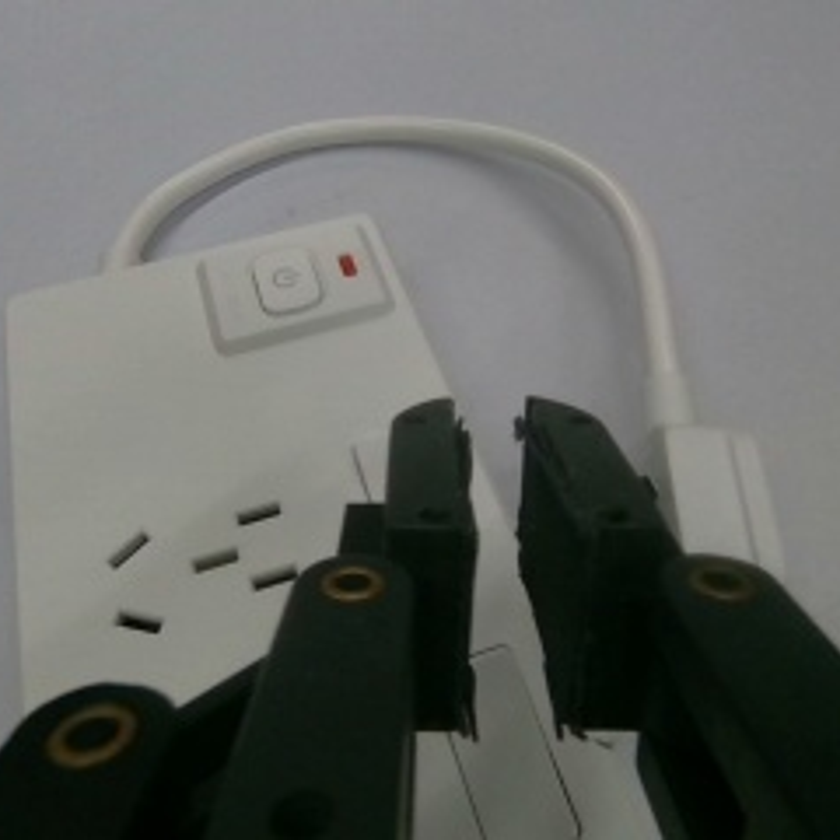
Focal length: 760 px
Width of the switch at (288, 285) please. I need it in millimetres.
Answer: 13
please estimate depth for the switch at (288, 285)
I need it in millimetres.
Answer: 164
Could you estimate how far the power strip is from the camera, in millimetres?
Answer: 156
